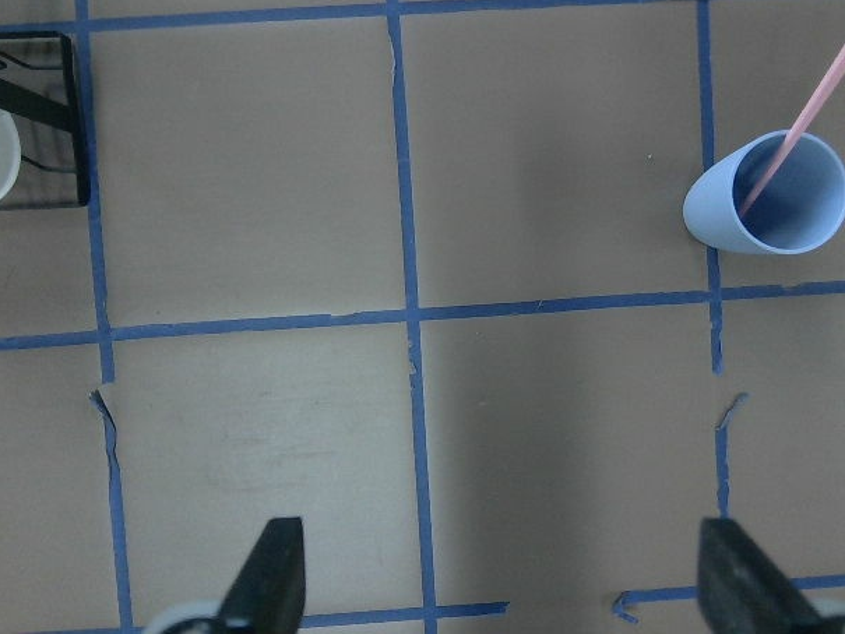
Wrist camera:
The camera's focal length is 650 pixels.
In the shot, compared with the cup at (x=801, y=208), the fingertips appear lower.
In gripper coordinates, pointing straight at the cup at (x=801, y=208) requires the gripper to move up.
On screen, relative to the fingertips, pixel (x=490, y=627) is lower.
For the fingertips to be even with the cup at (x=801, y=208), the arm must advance 12.1 in.
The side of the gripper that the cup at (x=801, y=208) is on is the right.
